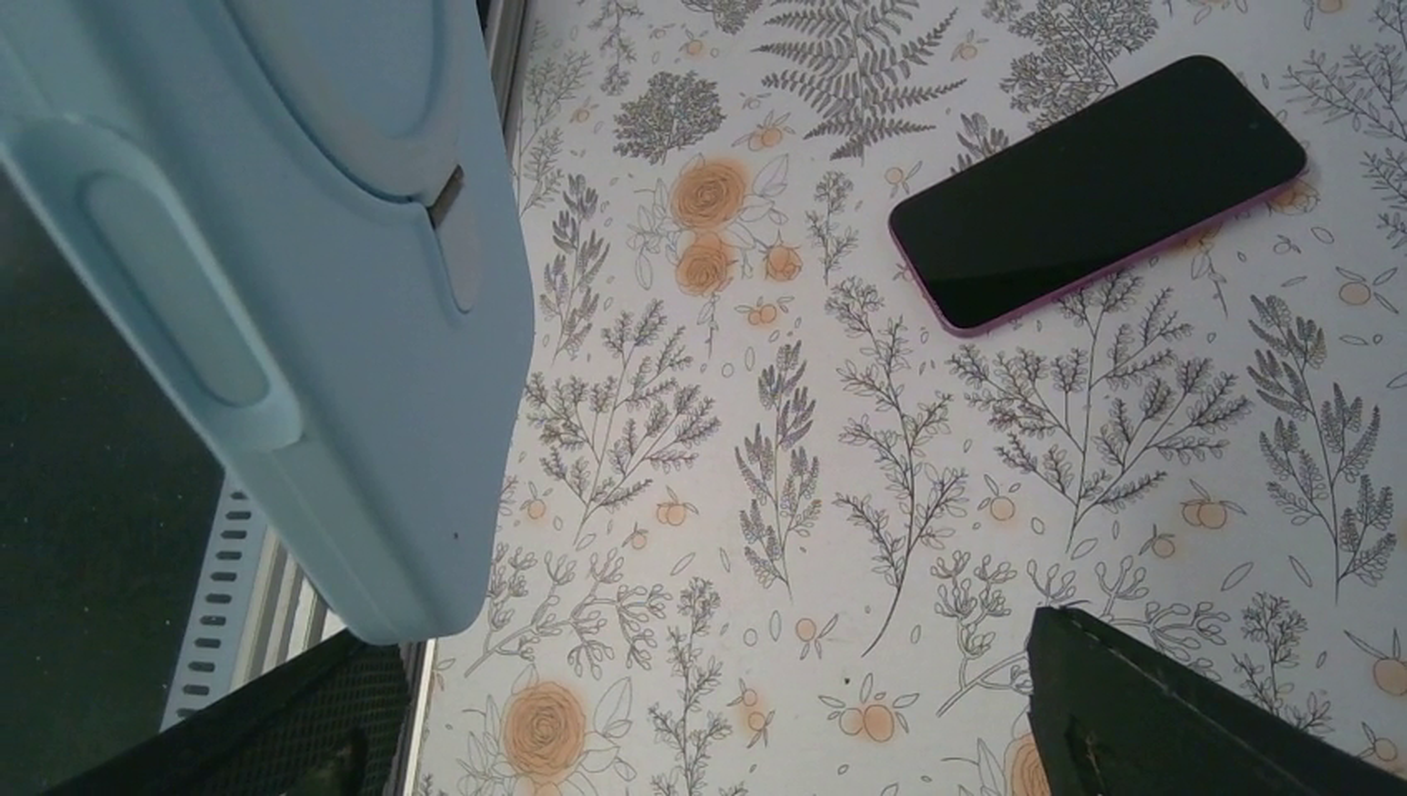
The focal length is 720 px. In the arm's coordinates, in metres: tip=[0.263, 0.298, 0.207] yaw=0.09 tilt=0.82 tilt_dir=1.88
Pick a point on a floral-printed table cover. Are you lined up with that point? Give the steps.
Floral-printed table cover: at (818, 481)
Spot straight below the gripper: (848, 663)
Offset right in the image ≈ -0.008 m
Offset up in the image ≈ 0.072 m
Image right, in the arm's axes = (cos(yaw), sin(yaw)) = (cos(0.09), sin(0.09)) = (0.996, 0.090)
Image up, in the arm's axes = (-sin(yaw), cos(yaw)) = (-0.090, 0.996)
Move = offset right × image right + offset up × image up = -0.008 × (0.996, 0.090) + 0.072 × (-0.090, 0.996) = (-0.014, 0.071) m
Goal = tip + move = (0.263, 0.298) + (-0.014, 0.071) = (0.249, 0.369) m
Distance to move = √((-0.014)² + 0.071²) = 0.072 m
Lined up (within 0.02 m)? 0.072 ≥ 0.02, so no
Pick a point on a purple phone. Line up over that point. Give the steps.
Purple phone: at (1175, 153)
Spot straight below the gripper: (848, 663)
Offset right in the image ≈ 0.145 m
Offset up in the image ≈ 0.193 m
Image right, in the arm's axes = (cos(yaw), sin(yaw)) = (cos(0.09), sin(0.09)) = (0.996, 0.090)
Image up, in the arm's axes = (-sin(yaw), cos(yaw)) = (-0.090, 0.996)
Move = offset right × image right + offset up × image up = 0.145 × (0.996, 0.090) + 0.193 × (-0.090, 0.996) = (0.127, 0.205) m
Goal = tip + move = (0.263, 0.298) + (0.127, 0.205) = (0.390, 0.503) m
Distance to move = √(0.127² + 0.205²) = 0.241 m
Lined up before the move (within 0.02 m)? 0.241 ≥ 0.02, so no
